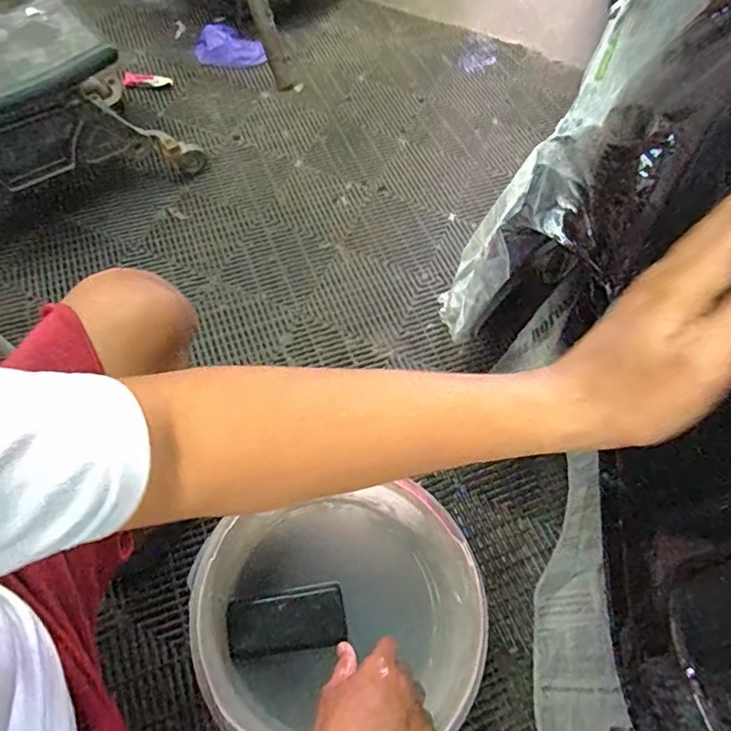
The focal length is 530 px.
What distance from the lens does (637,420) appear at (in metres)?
0.269

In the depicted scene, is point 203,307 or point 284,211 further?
point 284,211

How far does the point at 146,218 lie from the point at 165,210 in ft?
0.152

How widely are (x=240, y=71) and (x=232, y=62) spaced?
31 mm

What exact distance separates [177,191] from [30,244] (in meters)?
0.330

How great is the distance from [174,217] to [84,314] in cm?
77.6

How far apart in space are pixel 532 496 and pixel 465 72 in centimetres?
120.6

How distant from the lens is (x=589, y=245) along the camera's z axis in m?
0.527

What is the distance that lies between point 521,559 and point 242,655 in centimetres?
47.4

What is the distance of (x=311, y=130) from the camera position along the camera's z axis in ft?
4.363

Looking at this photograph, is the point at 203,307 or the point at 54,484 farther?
the point at 203,307

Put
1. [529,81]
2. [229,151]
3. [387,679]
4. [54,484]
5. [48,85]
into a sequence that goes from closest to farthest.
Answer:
[54,484] < [387,679] < [48,85] < [229,151] < [529,81]

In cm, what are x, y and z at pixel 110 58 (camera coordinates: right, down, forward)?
(-46.6, -56.2, 90.3)

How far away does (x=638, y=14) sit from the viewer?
68.3 centimetres

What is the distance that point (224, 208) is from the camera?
3.828 feet

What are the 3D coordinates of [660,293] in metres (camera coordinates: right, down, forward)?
(0.147, -0.037, 0.272)

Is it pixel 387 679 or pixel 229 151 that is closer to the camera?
pixel 387 679

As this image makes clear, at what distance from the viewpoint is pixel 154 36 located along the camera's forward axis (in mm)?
1411

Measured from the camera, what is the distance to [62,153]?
3.185 ft

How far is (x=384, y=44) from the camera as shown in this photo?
5.061 ft

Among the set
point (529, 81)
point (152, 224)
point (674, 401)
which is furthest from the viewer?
point (529, 81)

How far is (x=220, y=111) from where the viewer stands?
4.408ft

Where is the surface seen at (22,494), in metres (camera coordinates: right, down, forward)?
(-0.151, 0.056, 0.226)
